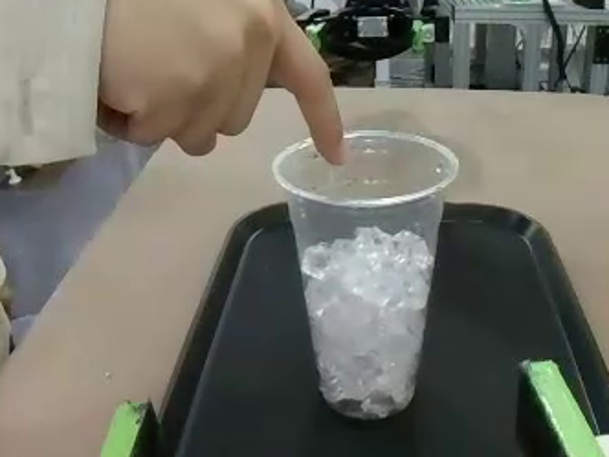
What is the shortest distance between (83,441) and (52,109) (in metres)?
0.232

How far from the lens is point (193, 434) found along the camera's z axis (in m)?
0.364

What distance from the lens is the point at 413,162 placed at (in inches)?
13.68

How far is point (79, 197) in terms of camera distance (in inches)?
103.48

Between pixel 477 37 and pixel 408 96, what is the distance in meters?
1.812

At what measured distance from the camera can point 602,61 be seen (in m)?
2.328

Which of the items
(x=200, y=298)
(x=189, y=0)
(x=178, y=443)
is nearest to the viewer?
(x=189, y=0)

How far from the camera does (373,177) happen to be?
13.94 inches

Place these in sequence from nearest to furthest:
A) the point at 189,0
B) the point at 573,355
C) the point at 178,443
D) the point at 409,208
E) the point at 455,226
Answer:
1. the point at 189,0
2. the point at 409,208
3. the point at 178,443
4. the point at 573,355
5. the point at 455,226

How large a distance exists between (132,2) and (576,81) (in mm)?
2501

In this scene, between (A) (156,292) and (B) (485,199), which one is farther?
(B) (485,199)

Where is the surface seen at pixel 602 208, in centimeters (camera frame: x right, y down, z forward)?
(28.4, -1.9, 58.8)

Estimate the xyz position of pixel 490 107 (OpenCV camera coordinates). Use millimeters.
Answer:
(247, -161, 844)

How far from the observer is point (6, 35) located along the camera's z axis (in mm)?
197

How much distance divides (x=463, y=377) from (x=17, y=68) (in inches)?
12.31

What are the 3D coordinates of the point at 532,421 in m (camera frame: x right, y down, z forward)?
(0.048, 0.041, 0.130)

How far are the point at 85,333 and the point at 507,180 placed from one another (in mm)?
429

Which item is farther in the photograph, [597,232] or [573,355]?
[597,232]

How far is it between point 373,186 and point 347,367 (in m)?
0.099

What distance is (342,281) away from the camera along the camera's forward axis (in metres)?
0.322

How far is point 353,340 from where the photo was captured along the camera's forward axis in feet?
1.101

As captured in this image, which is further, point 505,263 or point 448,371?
point 505,263

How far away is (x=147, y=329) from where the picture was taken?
1.504 ft
